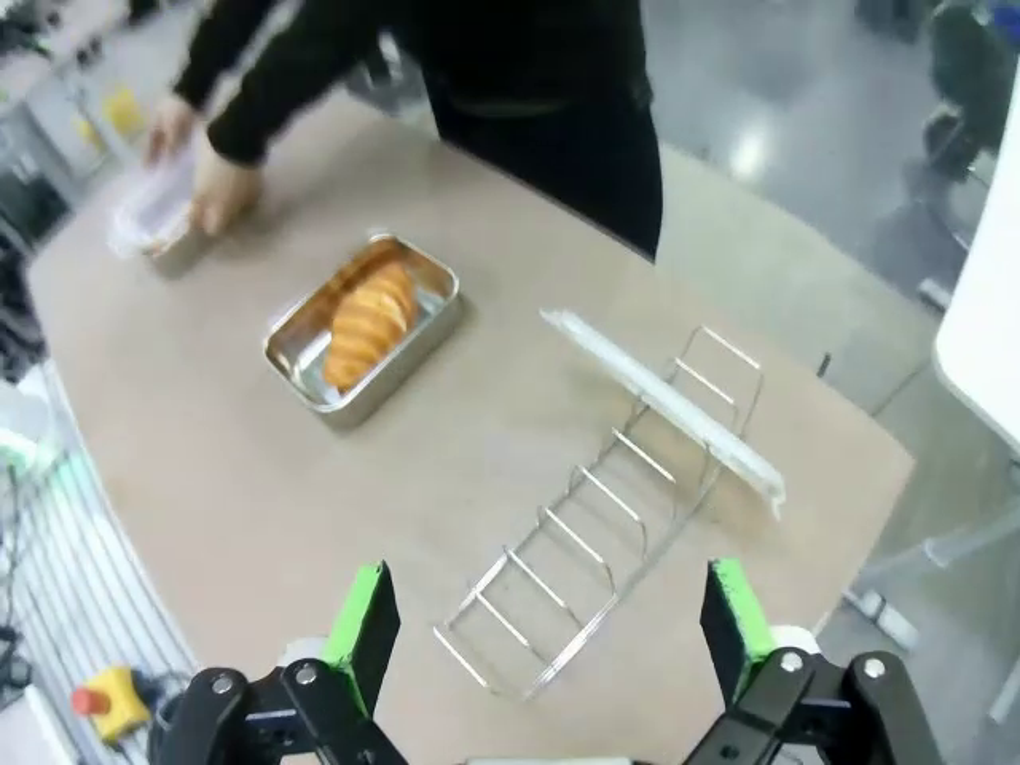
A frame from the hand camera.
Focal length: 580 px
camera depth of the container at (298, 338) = 566 mm
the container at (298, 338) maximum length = 196 mm
